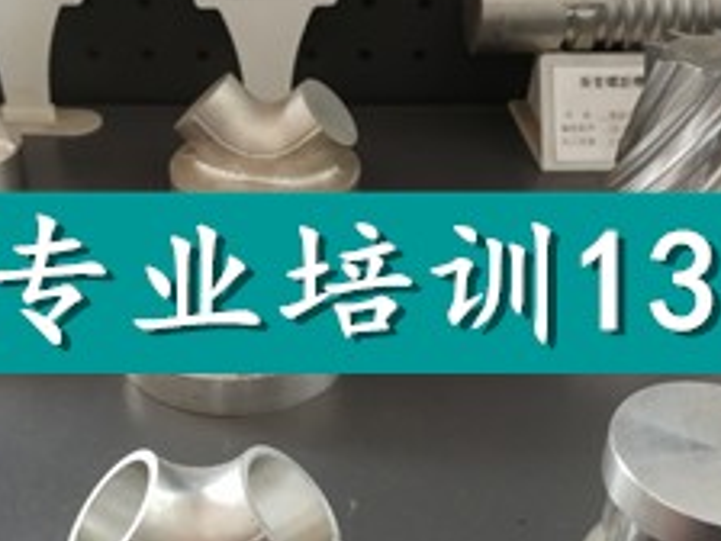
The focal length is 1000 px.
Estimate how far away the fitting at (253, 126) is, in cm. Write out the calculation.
Edges: (176, 131), (358, 131)
Actual size ≈ 6.9 cm
Apparent size = 358 - 176 = 182 px
Distance = focal length * actual size / apparent size = 1000 * 6.9 / 182 = 37.9 cm
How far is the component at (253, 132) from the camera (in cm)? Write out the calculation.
Edges: (176, 130), (357, 130)
Actual size ≈ 6.9 cm
Apparent size = 357 - 176 = 181 px
Distance = focal length * actual size / apparent size = 1000 * 6.9 / 181 = 38.1 cm
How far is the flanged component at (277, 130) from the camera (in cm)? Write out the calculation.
Edges: (174, 127), (357, 127)
Actual size ≈ 7.0 cm
Apparent size = 357 - 174 = 183 px
Distance = focal length * actual size / apparent size = 1000 * 7.0 / 183 = 38.3 cm
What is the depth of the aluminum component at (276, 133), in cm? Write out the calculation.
Edges: (175, 127), (357, 129)
Actual size ≈ 7.0 cm
Apparent size = sqrt((357 - 175)^2 + (129 - 127)^2) = 182 px
Distance = focal length * actual size / apparent size = 1000 * 7.0 / 182 = 38.5 cm
